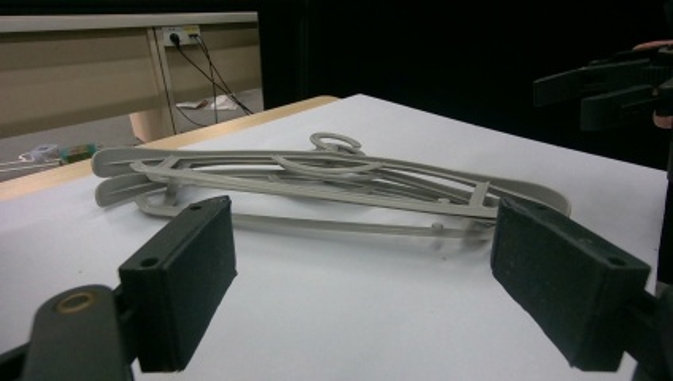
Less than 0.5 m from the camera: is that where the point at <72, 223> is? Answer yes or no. yes
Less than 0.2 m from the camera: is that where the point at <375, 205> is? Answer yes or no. no
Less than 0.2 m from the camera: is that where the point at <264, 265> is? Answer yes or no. no
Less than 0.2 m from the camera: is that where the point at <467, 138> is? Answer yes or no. no
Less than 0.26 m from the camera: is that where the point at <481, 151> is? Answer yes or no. no
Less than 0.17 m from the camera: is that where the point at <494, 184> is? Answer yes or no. no
